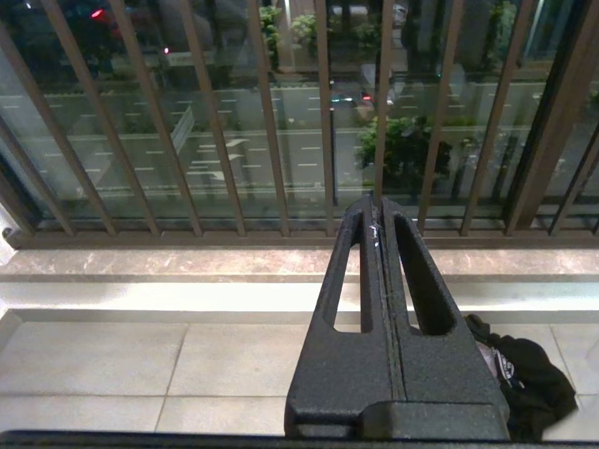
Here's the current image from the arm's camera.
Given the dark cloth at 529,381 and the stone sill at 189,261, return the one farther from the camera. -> The stone sill
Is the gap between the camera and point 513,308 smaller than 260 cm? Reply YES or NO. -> YES
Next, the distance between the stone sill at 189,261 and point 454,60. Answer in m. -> Around 0.853 m
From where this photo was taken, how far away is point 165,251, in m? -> Around 1.219 m
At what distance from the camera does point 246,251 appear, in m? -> Around 1.191 m
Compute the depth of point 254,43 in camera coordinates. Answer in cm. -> Around 80.7 cm
